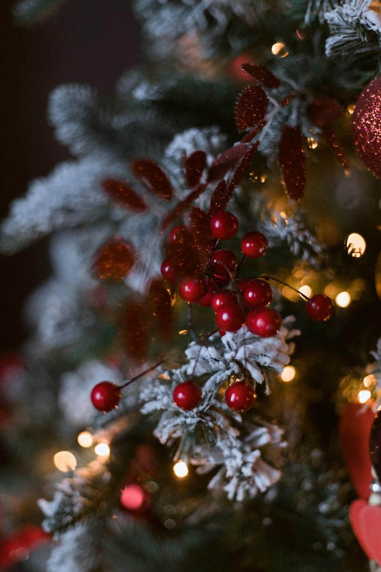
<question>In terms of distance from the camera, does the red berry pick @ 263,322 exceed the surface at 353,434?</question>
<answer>No.</answer>
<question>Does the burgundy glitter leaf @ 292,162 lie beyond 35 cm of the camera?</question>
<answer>No.</answer>
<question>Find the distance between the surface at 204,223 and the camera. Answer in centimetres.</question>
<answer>Around 22.4 cm.</answer>
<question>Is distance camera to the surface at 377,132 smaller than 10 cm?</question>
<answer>No.</answer>
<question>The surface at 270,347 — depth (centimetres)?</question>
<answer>Around 22.3 cm.</answer>
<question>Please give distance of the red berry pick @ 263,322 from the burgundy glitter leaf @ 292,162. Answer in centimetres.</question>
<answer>Around 7.6 cm.</answer>
